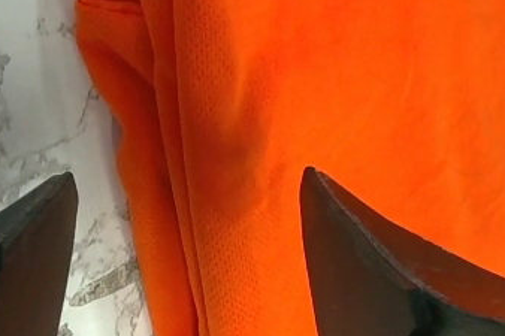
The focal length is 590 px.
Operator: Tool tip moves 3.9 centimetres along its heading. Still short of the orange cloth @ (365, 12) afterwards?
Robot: yes
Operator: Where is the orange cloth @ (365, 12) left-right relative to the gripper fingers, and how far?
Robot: That's 2.2 inches right.
